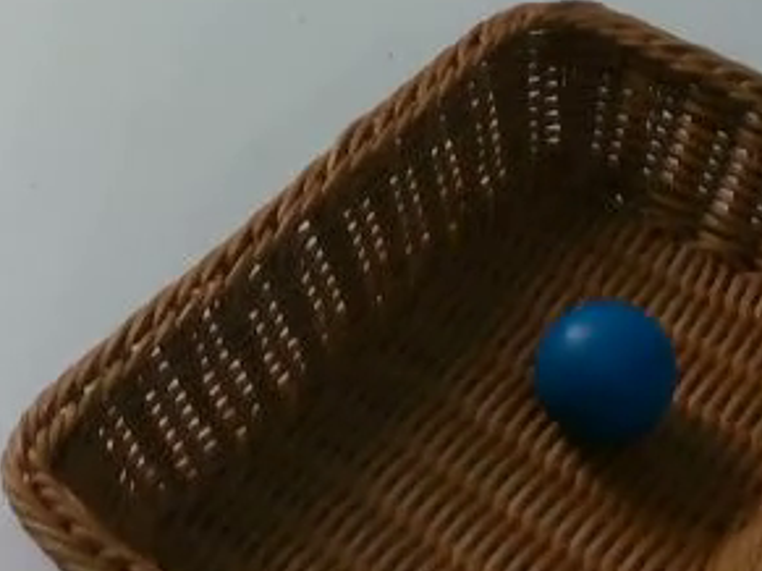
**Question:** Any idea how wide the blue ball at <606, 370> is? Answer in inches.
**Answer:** 1.7 inches

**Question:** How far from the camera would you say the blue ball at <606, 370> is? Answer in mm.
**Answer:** 491 millimetres

